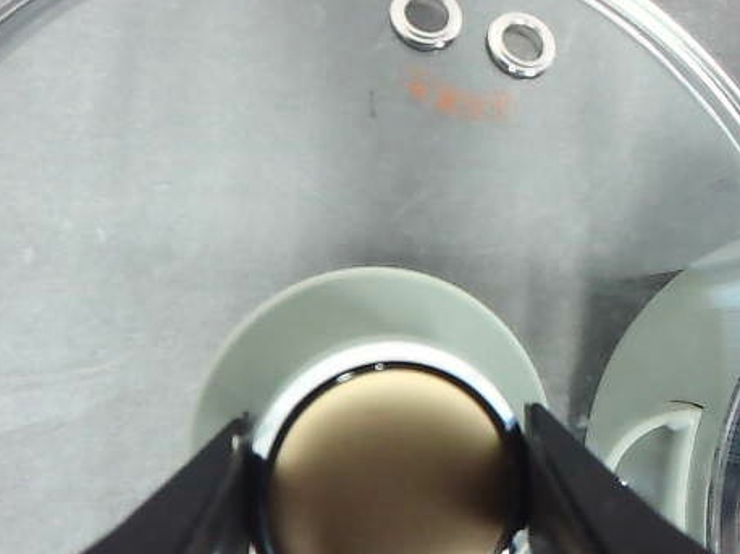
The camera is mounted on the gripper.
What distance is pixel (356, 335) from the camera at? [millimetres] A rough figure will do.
113 millimetres

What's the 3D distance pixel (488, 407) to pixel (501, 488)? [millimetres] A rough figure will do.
11 millimetres

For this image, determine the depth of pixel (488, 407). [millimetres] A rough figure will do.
102 millimetres

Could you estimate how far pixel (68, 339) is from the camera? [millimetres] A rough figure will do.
381 millimetres

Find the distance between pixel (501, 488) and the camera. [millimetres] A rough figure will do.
100 millimetres

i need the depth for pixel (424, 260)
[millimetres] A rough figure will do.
394 millimetres

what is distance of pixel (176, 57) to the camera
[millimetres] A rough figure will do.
397 millimetres

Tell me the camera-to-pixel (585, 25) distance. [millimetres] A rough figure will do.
409 millimetres

